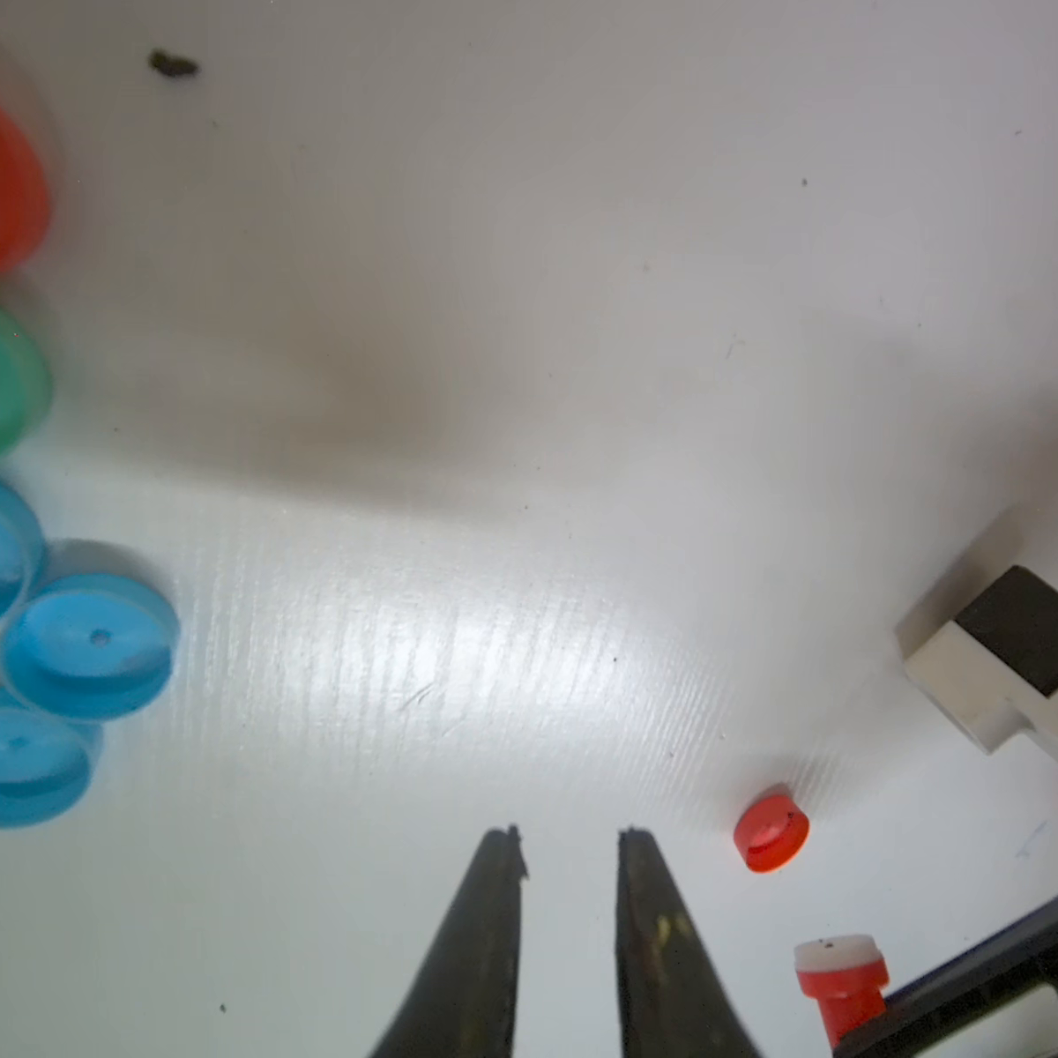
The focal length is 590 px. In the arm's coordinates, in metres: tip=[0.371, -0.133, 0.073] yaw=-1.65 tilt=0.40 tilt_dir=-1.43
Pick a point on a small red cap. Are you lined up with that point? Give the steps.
Small red cap: at (769, 835)
Where the gripper would land: (481, 660)
Error right in the picture ≈ 0.094 m
Error up in the picture ≈ -0.087 m
Picture right, in the arm's axes = (cos(yaw), sin(yaw)) = (cos(-1.65), sin(-1.65)) = (-0.079, -0.997)
Picture up, in the arm's axes = (-sin(yaw), cos(yaw)) = (0.997, -0.079)
Move = error right * picture right + error up * picture up = 0.094 * (-0.079, -0.997) + (-0.087) * (0.997, -0.079) = (-0.094, -0.087) m
Target = tip + move = (0.371, -0.133) + (-0.094, -0.087) = (0.277, -0.220) m
Length of the move = sqrt((-0.094)^2 + (-0.087)^2) = 0.128 m
Lined up (within 0.02 m)? 0.128 >= 0.02, so no
